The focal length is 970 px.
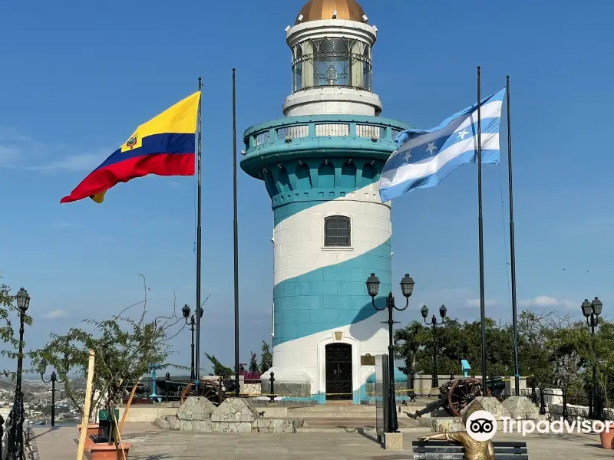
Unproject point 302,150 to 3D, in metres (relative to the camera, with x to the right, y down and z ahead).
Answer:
(-0.16, -2.93, 35.69)

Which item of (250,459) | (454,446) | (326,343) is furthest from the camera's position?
(326,343)

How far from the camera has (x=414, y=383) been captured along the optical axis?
4289 centimetres

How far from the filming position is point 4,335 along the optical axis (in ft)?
51.3

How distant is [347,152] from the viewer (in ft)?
117

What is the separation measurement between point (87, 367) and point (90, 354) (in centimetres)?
141

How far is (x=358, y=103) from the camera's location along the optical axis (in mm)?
37032

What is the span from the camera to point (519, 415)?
91.1 feet

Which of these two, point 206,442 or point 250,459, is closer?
point 250,459

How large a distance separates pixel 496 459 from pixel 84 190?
530 inches

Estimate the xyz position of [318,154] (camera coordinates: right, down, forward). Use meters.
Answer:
(0.44, -2.79, 35.73)

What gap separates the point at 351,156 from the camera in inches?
1412

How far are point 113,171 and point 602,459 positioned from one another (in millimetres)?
14050

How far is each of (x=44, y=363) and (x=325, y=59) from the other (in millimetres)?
23345

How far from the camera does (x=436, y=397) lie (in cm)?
3911

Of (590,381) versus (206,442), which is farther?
(590,381)

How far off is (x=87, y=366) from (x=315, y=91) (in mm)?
21746

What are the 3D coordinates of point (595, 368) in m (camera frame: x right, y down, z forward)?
(8.48, 4.07, 28.55)

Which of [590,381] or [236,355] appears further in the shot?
[590,381]

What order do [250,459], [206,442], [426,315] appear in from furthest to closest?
[426,315] > [206,442] > [250,459]

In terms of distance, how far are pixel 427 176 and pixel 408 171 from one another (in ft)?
1.81

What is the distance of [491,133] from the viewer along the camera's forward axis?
92.4ft

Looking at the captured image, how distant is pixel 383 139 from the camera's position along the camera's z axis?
1423 inches
